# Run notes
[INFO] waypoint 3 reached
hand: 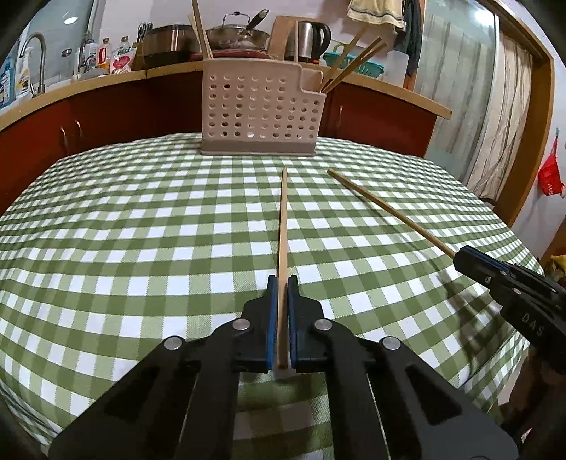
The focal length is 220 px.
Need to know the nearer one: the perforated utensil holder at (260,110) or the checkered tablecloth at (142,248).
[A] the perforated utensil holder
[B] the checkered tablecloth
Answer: [B] the checkered tablecloth
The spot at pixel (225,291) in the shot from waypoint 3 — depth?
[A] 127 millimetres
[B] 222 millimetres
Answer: [A] 127 millimetres
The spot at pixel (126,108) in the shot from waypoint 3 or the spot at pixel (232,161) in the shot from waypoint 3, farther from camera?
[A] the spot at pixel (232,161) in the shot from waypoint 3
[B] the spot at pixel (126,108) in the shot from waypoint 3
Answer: [B] the spot at pixel (126,108) in the shot from waypoint 3
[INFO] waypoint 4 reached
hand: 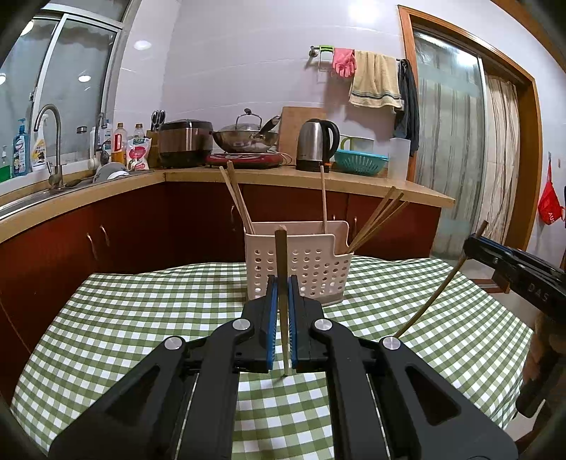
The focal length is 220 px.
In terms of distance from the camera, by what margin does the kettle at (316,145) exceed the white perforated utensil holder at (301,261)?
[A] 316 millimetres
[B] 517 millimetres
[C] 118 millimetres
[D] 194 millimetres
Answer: [B] 517 millimetres
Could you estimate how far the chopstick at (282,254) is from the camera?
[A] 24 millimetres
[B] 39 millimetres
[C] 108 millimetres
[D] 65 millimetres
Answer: [C] 108 millimetres
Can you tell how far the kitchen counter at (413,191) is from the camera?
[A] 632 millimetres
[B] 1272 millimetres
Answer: [A] 632 millimetres
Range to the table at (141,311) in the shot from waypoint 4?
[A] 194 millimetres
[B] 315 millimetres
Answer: [B] 315 millimetres
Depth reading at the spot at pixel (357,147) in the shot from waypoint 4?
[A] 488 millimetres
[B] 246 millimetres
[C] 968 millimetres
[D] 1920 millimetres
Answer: [C] 968 millimetres
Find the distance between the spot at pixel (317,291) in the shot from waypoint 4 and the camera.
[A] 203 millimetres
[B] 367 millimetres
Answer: [B] 367 millimetres
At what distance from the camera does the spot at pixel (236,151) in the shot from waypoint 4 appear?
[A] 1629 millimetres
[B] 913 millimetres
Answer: [B] 913 millimetres
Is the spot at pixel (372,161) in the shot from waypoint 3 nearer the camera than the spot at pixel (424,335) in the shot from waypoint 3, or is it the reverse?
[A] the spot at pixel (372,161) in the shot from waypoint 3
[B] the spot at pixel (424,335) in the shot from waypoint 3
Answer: [B] the spot at pixel (424,335) in the shot from waypoint 3
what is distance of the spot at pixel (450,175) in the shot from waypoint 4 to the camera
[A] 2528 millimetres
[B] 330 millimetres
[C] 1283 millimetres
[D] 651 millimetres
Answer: [C] 1283 millimetres
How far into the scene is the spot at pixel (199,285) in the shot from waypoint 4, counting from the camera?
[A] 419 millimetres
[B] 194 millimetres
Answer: [A] 419 millimetres
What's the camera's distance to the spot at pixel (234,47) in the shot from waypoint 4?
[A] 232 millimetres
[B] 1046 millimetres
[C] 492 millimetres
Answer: [B] 1046 millimetres
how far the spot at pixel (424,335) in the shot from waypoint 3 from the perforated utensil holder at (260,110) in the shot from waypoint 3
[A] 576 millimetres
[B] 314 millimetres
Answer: [B] 314 millimetres
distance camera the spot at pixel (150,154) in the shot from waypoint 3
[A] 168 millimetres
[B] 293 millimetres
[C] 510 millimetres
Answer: [B] 293 millimetres
